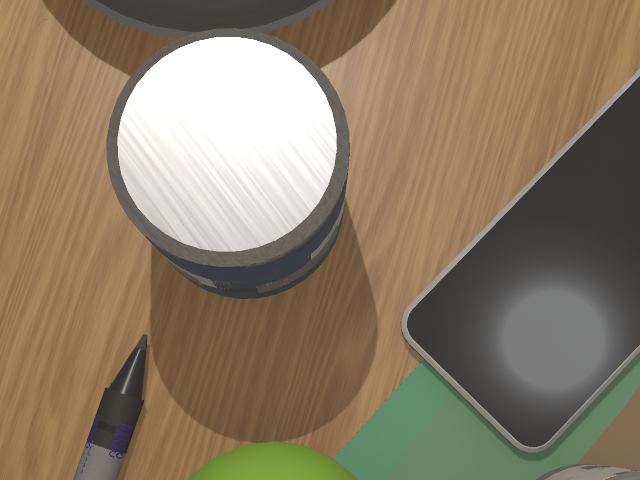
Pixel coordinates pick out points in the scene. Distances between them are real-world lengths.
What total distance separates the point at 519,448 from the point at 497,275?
0.064 metres

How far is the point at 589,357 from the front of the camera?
18.74 inches

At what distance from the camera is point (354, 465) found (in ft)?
1.570

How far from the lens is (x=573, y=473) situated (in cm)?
44.1

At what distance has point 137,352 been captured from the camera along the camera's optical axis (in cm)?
47.6

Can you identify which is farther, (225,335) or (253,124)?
(225,335)

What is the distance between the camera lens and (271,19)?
0.474 m

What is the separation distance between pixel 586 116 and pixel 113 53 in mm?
186

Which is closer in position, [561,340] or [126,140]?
[126,140]

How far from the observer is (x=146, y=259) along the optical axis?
491 mm

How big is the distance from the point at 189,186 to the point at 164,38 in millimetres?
137

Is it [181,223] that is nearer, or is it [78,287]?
[181,223]

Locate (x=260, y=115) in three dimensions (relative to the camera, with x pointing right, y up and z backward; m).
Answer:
(-0.018, 0.038, -0.386)

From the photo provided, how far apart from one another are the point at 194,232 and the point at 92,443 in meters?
0.124

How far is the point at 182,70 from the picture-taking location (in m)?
0.388

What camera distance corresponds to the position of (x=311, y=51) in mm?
503

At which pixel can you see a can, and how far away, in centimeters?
[232, 160], 38.4 centimeters

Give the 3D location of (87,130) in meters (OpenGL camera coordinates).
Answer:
(-0.090, 0.043, -0.498)
